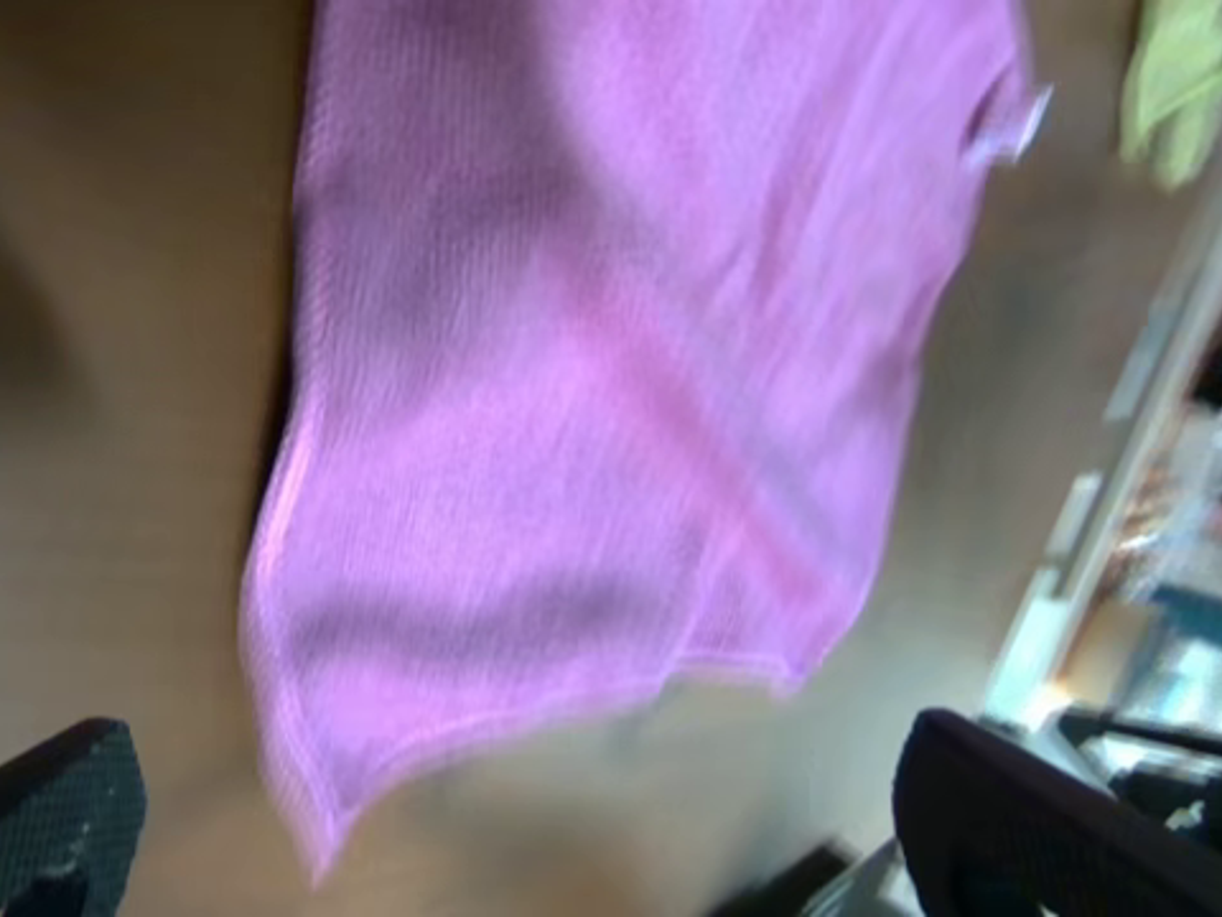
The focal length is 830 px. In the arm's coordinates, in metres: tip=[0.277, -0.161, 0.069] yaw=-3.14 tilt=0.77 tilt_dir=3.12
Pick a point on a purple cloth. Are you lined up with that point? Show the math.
Purple cloth: pixel (640, 189)
Going straight down, the gripper lands at: (181, 495)
Offset right in the image ≈ 0.119 m
Offset up in the image ≈ 0.042 m
Image right, in the arm's axes = (cos(yaw), sin(yaw)) = (cos(-3.14), sin(-3.14)) = (-1.000, -0.002)
Image up, in the arm's axes = (-sin(yaw), cos(yaw)) = (0.002, -1.000)
Move = offset right × image right + offset up × image up = 0.119 × (-1.000, -0.002) + 0.042 × (0.002, -1.000) = (-0.119, -0.042) m
Target = tip + move = (0.277, -0.161) + (-0.119, -0.042) = (0.158, -0.203) m
Length of the move = √((-0.119)² + (-0.042)²) = 0.126 m
Lined up (within 0.02 m)? 0.126 ≥ 0.02, so no
